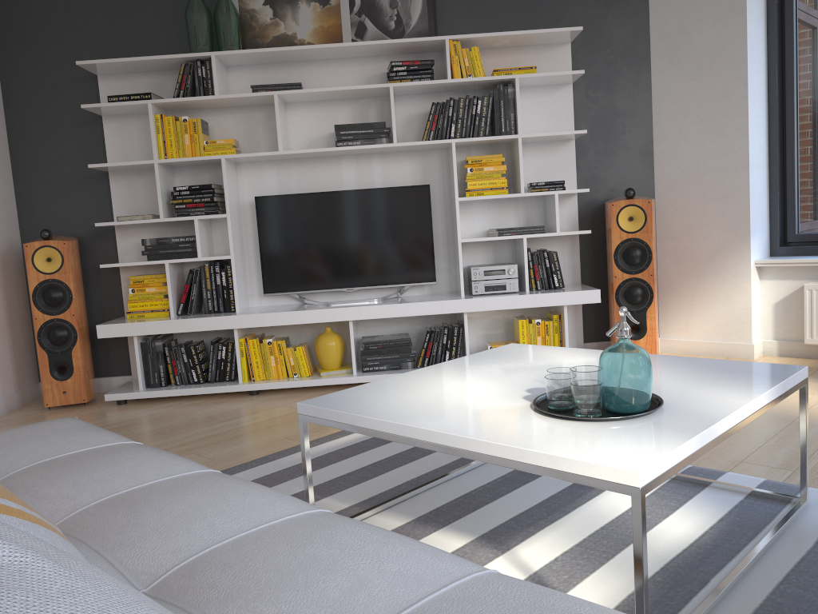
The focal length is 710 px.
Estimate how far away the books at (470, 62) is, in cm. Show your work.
Opposite edges: (468, 48), (471, 76)
Real size: about 17.5 cm
Apparent size = sqrt((471 - 468)^2 + (76 - 48)^2) = 28 px
Depth = focal length * real size / apparent size = 710 * 17.5 / 28 = 443.8 cm
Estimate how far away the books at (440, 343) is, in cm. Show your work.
Opposite edges: (443, 323), (437, 363)
Real size: about 25.0 cm
Apparent size = sqrt((443 - 437)^2 + (363 - 323)^2) = 40 px
Depth = focal length * real size / apparent size = 710 * 25.0 / 40 = 443.8 cm
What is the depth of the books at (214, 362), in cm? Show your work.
Opposite edges: (216, 338), (211, 382)
Real size: about 27.6 cm
Apparent size = sqrt((216 - 211)^2 + (382 - 338)^2) = 44 px
Depth = focal length * real size / apparent size = 710 * 27.6 / 44 = 445.4 cm
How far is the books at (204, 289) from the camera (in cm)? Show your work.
Opposite edges: (203, 264), (205, 314)
Real size: about 31.6 cm
Apparent size = sqrt((205 - 203)^2 + (314 - 264)^2) = 50 px
Depth = focal length * real size / apparent size = 710 * 31.6 / 50 = 448.7 cm
